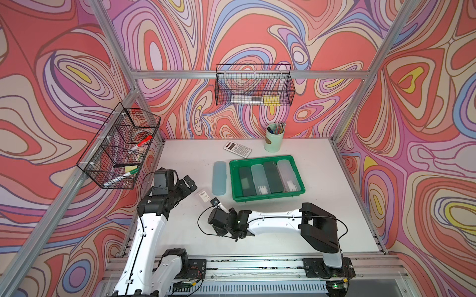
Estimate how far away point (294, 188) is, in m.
0.947
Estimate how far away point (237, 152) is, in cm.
114.4
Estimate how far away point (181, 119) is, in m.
1.149
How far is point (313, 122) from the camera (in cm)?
117.3
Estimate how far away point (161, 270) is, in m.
0.556
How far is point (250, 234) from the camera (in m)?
0.590
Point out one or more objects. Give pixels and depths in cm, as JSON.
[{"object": "white calculator", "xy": [242, 151], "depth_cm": 115.0}, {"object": "aluminium base rail", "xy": [265, 278], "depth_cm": 73.7}, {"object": "pens in cup", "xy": [279, 127], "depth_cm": 106.2}, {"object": "clear box in basket", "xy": [254, 99], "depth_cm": 83.7}, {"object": "pale green pen cup", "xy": [273, 142], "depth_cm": 109.9}]
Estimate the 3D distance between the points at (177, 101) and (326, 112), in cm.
89.7
